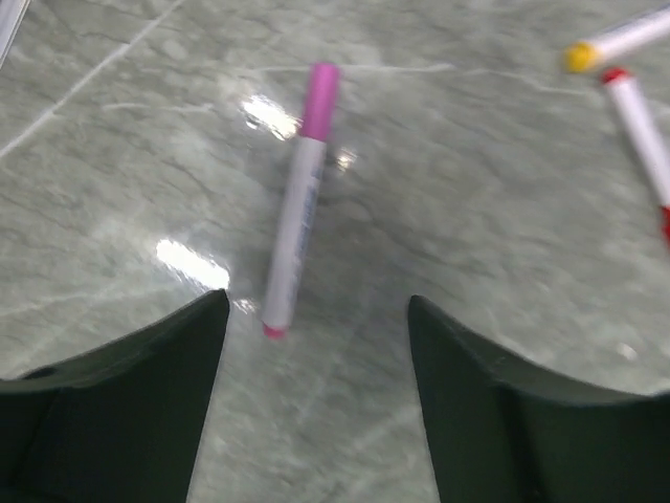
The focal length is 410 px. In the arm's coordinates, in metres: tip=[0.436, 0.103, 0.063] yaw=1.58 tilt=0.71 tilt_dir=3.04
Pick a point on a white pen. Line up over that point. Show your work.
White pen: pixel (294, 232)
Spot straight below the gripper: (312, 273)
Offset right in the image: about -0.008 m
Offset up in the image: about 0.021 m
Image right, in the arm's axes = (cos(yaw), sin(yaw)) = (cos(1.58), sin(1.58)) = (-0.009, 1.000)
Image up, in the arm's axes = (-sin(yaw), cos(yaw)) = (-1.000, -0.009)
Move = offset right * image right + offset up * image up = -0.008 * (-0.009, 1.000) + 0.021 * (-1.000, -0.009) = (-0.021, -0.008) m
New position = tip + move = (0.436, 0.103) + (-0.021, -0.008) = (0.415, 0.095) m
Distance to move = sqrt((-0.021)^2 + (-0.008)^2) = 0.022 m
Already lined up (within 0.02 m)? 0.022 >= 0.02, so no
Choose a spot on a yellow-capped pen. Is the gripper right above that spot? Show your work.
Yellow-capped pen: pixel (618, 44)
Spot straight below the gripper: (312, 273)
Offset right in the image: about 0.131 m
Offset up in the image: about 0.104 m
Image right, in the arm's axes = (cos(yaw), sin(yaw)) = (cos(1.58), sin(1.58)) = (-0.009, 1.000)
Image up, in the arm's axes = (-sin(yaw), cos(yaw)) = (-1.000, -0.009)
Move = offset right * image right + offset up * image up = 0.131 * (-0.009, 1.000) + 0.104 * (-1.000, -0.009) = (-0.105, 0.130) m
New position = tip + move = (0.436, 0.103) + (-0.105, 0.130) = (0.331, 0.233) m
Distance to move = sqrt((-0.105)^2 + 0.130^2) = 0.167 m
Lined up (within 0.02 m)? 0.167 >= 0.02, so no
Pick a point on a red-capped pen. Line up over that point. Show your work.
Red-capped pen: pixel (639, 119)
Spot straight below the gripper: (312, 273)
Offset right in the image: about 0.150 m
Offset up in the image: about 0.074 m
Image right, in the arm's axes = (cos(yaw), sin(yaw)) = (cos(1.58), sin(1.58)) = (-0.009, 1.000)
Image up, in the arm's axes = (-sin(yaw), cos(yaw)) = (-1.000, -0.009)
Move = offset right * image right + offset up * image up = 0.150 * (-0.009, 1.000) + 0.074 * (-1.000, -0.009) = (-0.075, 0.149) m
New position = tip + move = (0.436, 0.103) + (-0.075, 0.149) = (0.361, 0.252) m
Distance to move = sqrt((-0.075)^2 + 0.149^2) = 0.167 m
Already lined up (within 0.02 m)? 0.167 >= 0.02, so no
